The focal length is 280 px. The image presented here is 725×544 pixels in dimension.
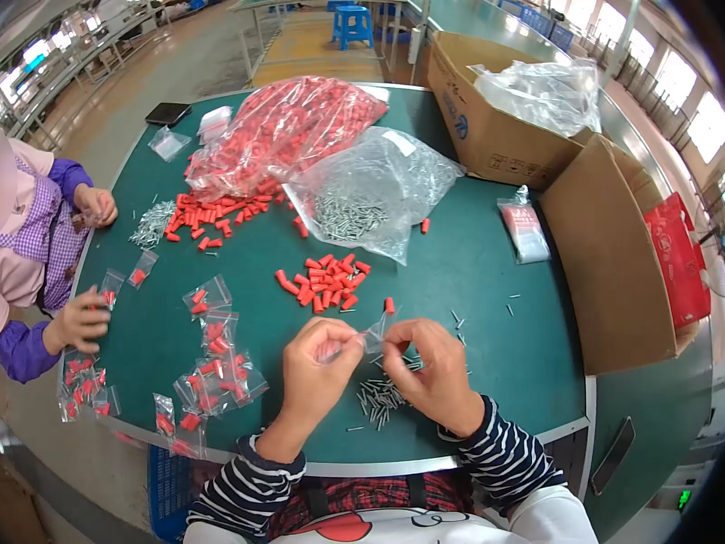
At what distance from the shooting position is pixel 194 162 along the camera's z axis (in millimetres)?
340

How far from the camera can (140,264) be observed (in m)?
0.365

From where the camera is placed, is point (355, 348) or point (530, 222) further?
point (530, 222)

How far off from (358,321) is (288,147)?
11.72 inches

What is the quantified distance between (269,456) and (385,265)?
29.0 centimetres

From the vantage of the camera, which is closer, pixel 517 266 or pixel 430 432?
pixel 430 432

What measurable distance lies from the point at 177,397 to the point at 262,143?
0.423 meters

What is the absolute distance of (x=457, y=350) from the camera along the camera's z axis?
0.808 feet

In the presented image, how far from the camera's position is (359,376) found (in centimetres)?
33.6

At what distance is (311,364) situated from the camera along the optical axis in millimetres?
248

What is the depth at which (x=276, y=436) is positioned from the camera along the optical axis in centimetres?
23.9

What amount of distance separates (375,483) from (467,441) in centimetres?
16.3

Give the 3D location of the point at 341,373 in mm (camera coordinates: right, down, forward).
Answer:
(-18, 96, 251)

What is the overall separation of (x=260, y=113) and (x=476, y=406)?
1.788 feet

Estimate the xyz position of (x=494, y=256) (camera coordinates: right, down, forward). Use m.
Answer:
(0.216, -0.026, 0.416)

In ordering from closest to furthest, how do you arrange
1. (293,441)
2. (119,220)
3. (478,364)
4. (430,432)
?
(293,441) < (430,432) < (478,364) < (119,220)

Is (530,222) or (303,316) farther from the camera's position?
(530,222)

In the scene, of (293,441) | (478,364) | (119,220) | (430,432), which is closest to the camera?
(293,441)

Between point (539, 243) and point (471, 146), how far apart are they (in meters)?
0.205

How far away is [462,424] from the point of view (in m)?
0.240

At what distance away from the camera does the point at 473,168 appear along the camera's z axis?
0.455 metres

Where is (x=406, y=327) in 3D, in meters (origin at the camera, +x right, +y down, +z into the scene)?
(0.043, 0.053, 0.260)

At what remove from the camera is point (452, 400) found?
237mm
